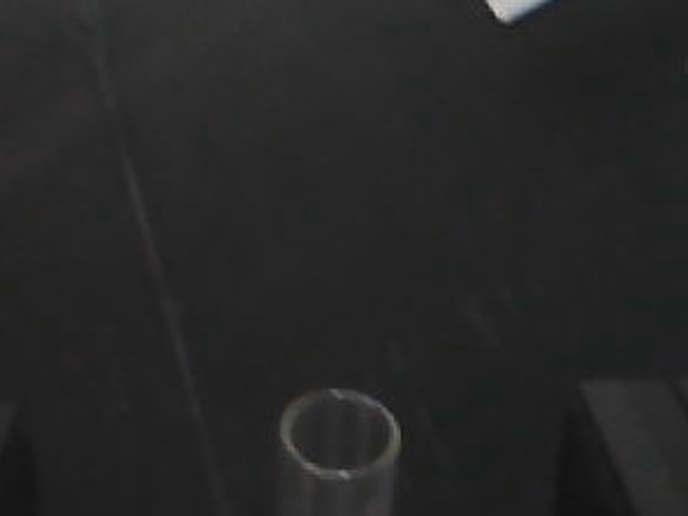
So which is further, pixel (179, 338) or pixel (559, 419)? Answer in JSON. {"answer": "pixel (179, 338)"}
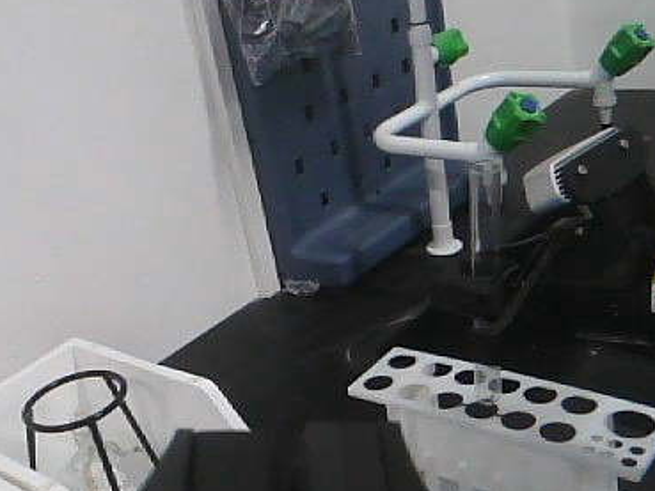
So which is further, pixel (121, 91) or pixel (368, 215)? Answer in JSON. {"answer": "pixel (368, 215)"}
